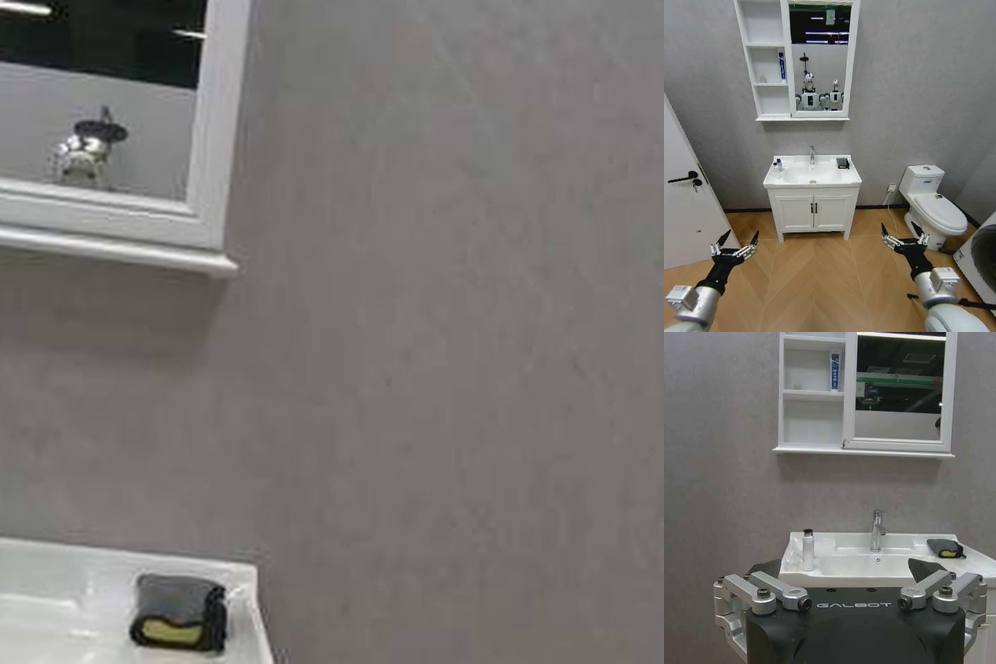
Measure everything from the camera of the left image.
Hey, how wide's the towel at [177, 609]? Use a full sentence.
The span of the towel at [177, 609] from edge to edge is 10.5 centimetres.
